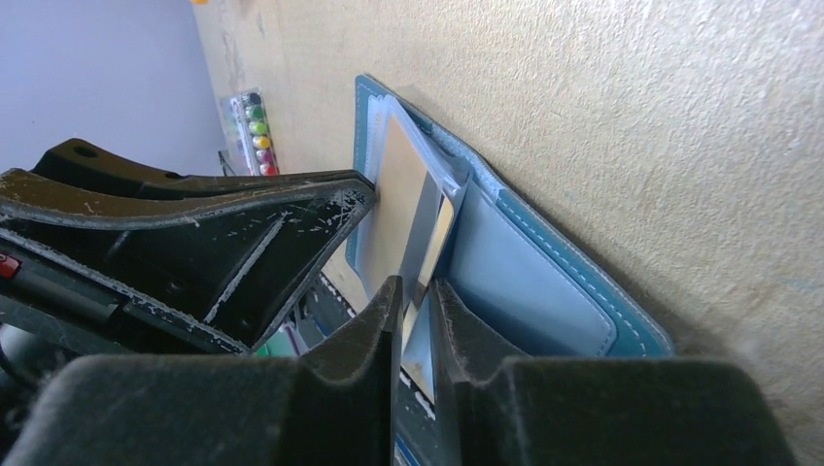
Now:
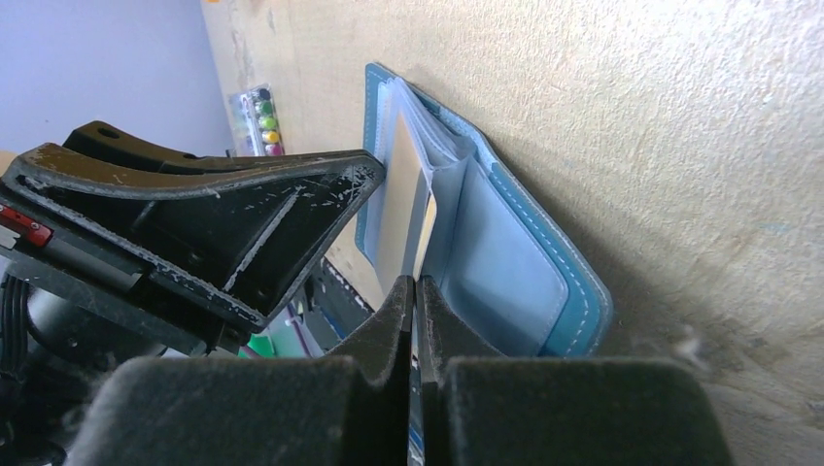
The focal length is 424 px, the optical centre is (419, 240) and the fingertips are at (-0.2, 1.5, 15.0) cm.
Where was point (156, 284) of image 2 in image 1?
[133, 317]
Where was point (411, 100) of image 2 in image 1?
[403, 116]
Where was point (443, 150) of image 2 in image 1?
[439, 170]
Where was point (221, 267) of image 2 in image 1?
[202, 296]
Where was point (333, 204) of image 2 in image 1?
[322, 229]
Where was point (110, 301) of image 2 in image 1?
[82, 335]
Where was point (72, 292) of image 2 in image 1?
[41, 327]
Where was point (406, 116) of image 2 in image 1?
[398, 132]
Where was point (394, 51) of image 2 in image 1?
[384, 64]
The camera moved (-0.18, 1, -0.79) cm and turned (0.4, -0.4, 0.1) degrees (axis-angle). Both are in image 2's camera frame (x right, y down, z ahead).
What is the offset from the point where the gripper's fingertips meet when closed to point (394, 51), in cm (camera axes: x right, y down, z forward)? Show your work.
Same point in image 1: (384, 64)
Lens distortion: small
With the camera's turn undone = (384, 64) rotated by (-0.4, 0.4, -0.1) degrees = (387, 68)
Shift in y = 68 - 51 = 17 px
Pixels from centre = 68 - 240 = -172 px
Depth = (focal length * move down - pixels from centre * move ahead) / shift = (424 * 1 - (-172) * (-0.79)) / 17 = (424 - 135.88) / 17 = 288.12 / 17 = 16.9 cm
Right of the camera = (x - centre x) * depth / focal length = (394 - 419) * 16.9 / 424 = -1.0 cm
Down from the camera = (y - centre y) * depth / focal length = (51 - 240) * 16.9 / 424 = -7.5 cm
Offset = (right, down, depth) - fingertips = (-1.0, -7.5, 16.9) - (-0.2, 1.5, 15.0) = (-0.8, -9.0, 1.9) cm
Would closing now pinch that exact spot? no
